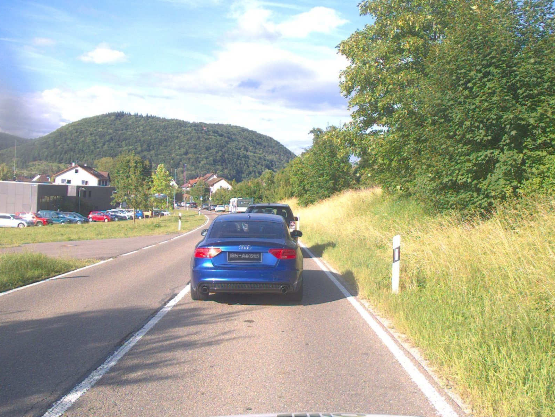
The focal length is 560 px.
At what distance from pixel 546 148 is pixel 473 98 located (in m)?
2.94

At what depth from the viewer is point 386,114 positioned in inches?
1020

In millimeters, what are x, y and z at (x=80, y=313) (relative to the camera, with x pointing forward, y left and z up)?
(7954, 2772, -1399)

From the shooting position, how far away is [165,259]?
16097 millimetres

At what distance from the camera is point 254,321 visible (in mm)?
7745

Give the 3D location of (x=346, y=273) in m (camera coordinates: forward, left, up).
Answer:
(12.72, -1.57, -1.41)

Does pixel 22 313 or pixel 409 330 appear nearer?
pixel 409 330

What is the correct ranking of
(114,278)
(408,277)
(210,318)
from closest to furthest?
(210,318)
(408,277)
(114,278)

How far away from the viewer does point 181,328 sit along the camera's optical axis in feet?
23.8

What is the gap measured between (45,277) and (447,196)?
11795 millimetres

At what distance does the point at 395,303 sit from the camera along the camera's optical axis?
27.0ft

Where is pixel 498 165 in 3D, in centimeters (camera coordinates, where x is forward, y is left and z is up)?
(1550, -618, 113)

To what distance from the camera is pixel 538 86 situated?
15.8m

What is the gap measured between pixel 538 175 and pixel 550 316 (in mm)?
10511

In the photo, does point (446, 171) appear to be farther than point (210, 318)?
Yes

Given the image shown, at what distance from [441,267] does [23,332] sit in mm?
6628

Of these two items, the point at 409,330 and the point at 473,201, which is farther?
the point at 473,201

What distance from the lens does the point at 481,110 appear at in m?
18.2

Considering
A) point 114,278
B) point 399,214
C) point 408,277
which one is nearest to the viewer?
point 408,277

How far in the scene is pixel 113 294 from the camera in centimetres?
956

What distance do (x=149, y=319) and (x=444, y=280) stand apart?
195 inches

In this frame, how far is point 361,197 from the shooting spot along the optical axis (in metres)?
44.2

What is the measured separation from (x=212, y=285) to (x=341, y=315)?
195cm
